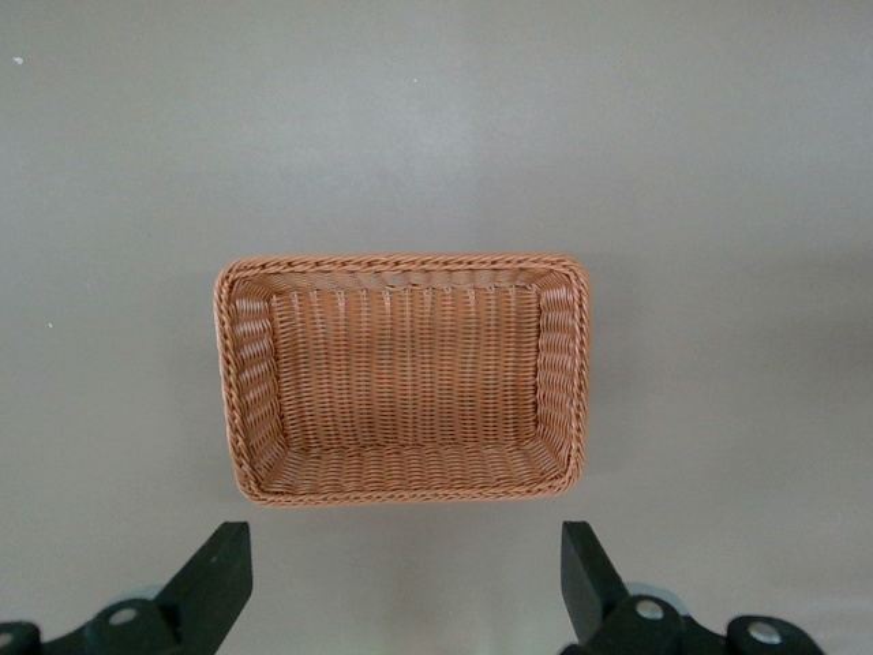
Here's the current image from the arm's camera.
what's the side-to-side gap from the fingers to the brown basket at (401, 264) 25 mm to the left.
How much approach distance remains between the fingertips and the brown basket at (401, 264)? Approximately 322 mm.
